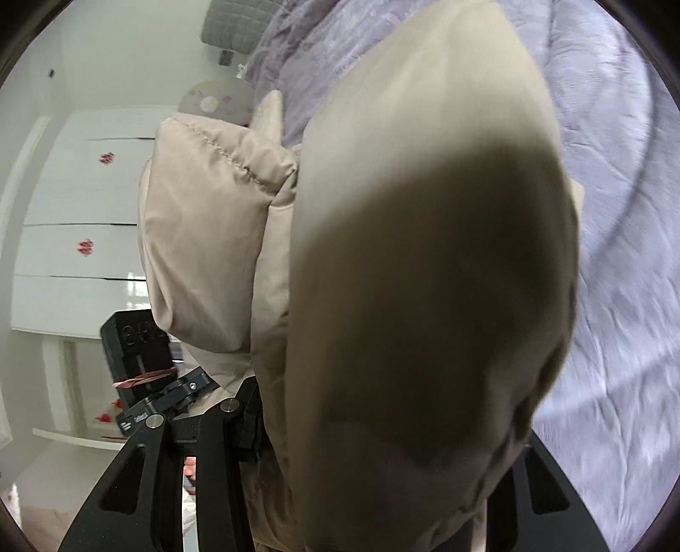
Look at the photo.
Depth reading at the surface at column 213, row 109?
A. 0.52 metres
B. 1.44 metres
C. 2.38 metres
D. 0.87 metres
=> B
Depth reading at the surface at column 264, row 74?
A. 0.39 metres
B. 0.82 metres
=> B
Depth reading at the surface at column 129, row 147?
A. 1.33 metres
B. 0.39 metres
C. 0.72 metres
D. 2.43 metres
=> A
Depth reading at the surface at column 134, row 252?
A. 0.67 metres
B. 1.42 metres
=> B
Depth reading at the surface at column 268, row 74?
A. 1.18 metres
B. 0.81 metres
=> B
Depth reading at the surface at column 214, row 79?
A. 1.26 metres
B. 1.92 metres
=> A
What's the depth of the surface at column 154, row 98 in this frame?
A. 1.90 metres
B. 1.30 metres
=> B
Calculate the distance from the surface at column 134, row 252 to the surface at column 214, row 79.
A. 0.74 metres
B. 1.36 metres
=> B
